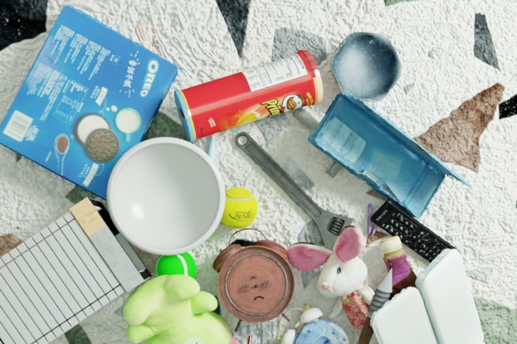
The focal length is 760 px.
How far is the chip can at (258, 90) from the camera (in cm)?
116.4
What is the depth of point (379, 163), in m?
1.099
